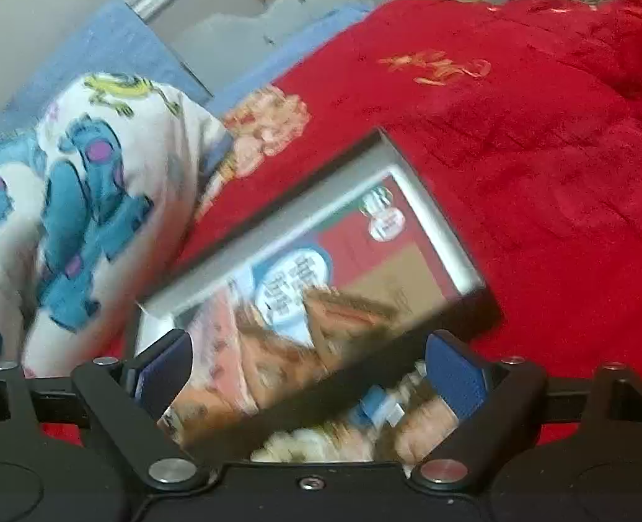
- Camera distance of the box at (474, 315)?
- 24.5 centimeters
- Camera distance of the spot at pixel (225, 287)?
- 44.6 centimeters
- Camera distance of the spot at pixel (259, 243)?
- 44.7 centimeters
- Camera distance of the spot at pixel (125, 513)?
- 4.7 centimeters
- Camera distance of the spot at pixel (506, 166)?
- 31.7 centimeters
